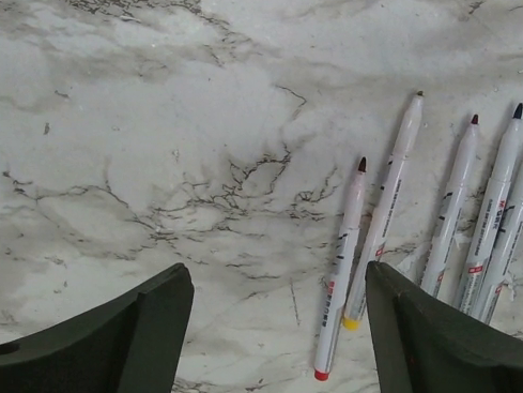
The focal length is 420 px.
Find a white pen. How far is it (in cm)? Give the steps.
Pixel: (373, 247)
Endpoints: (349, 329), (419, 92)
Size in pixels = sqrt((419 - 349)**2 + (329 - 92)**2) = 247 px
Actual size ~ 12.8 cm
Distance from the camera = focal length * actual size / size in pixels = 420 * 12.8 / 247 = 21.8 cm
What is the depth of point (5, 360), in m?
0.065
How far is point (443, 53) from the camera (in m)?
0.186
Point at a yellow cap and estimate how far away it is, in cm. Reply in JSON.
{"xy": [352, 325], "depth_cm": 23.1}
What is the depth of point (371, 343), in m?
0.248
